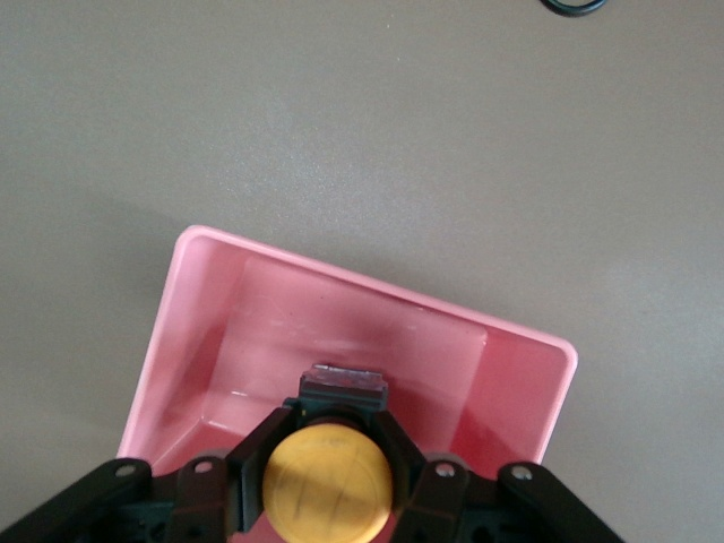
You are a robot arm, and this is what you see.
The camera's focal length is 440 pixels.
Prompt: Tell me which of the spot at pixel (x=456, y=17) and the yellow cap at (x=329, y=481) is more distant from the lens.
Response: The spot at pixel (x=456, y=17)

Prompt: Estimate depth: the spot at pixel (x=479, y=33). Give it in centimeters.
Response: Around 21.2 centimeters

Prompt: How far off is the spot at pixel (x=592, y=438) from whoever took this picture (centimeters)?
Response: Around 22.7 centimeters

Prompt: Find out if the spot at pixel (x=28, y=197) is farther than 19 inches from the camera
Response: No

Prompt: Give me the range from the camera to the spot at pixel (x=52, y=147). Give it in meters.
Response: Around 0.209 meters

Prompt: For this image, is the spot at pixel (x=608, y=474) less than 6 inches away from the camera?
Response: No

